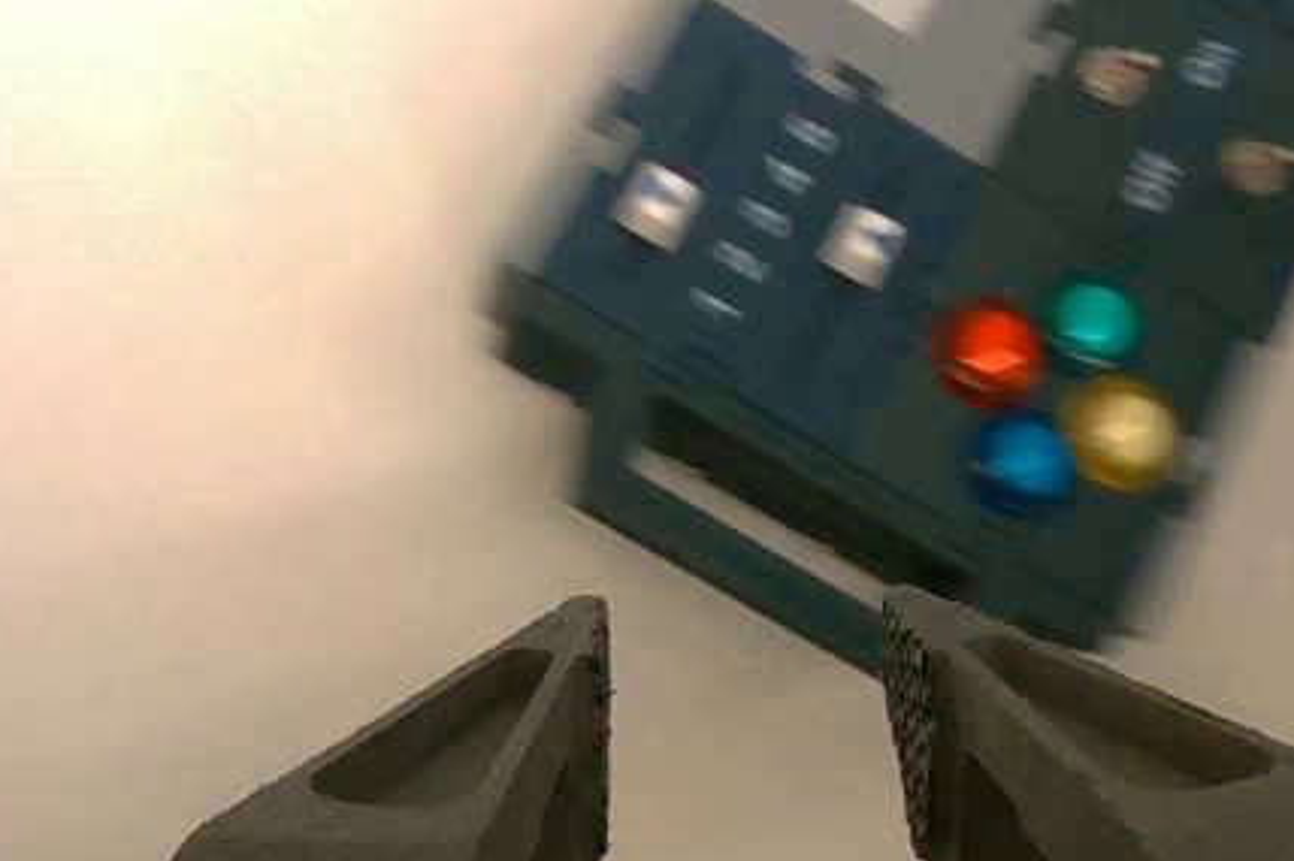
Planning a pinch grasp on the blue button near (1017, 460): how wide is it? 2.9 cm, roughly.
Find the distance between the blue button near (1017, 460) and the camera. About 36.9 cm from the camera.
